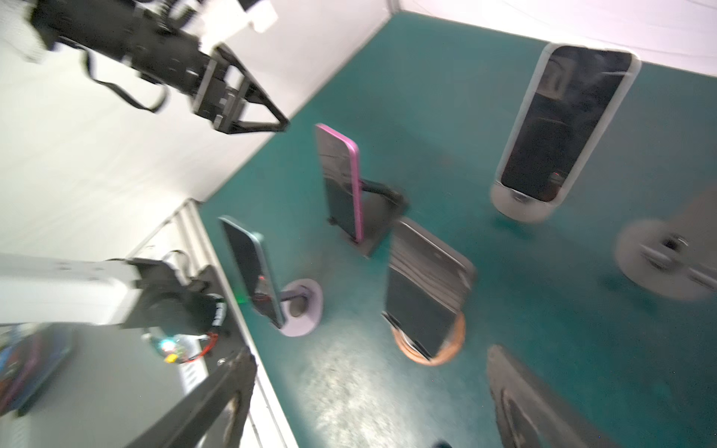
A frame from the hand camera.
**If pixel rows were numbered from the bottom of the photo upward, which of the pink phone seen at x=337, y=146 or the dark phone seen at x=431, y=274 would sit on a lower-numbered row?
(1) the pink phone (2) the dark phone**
2

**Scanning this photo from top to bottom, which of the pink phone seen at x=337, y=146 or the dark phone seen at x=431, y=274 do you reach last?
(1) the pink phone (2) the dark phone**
2

